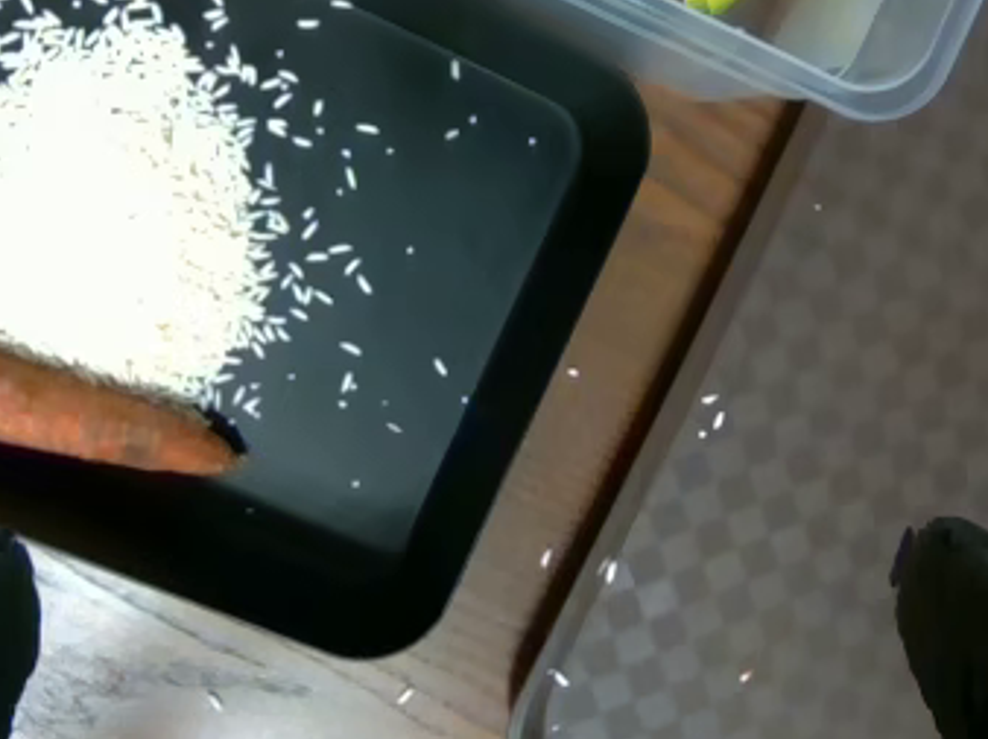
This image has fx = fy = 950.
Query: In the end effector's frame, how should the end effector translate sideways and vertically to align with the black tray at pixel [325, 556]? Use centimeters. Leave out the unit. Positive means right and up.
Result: [-4.2, -15.3]
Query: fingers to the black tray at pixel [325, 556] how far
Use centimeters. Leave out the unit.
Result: 22.4
